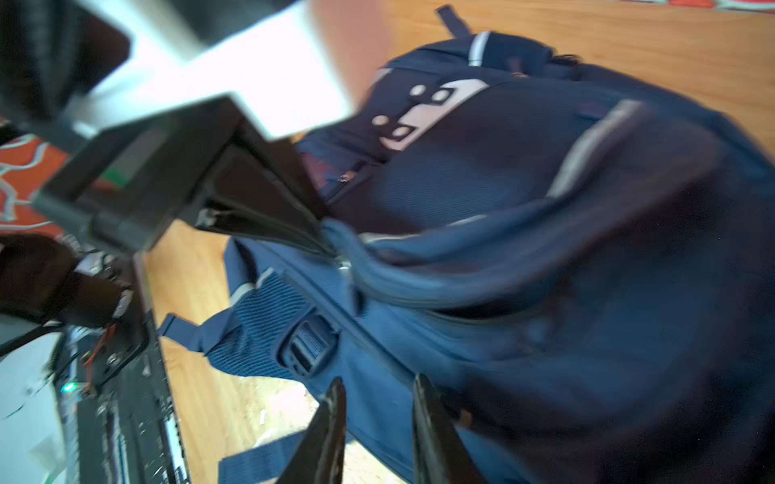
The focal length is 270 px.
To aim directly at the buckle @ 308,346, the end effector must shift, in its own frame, down.
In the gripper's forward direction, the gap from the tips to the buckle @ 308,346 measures 8.1 cm.
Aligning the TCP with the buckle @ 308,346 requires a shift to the left.
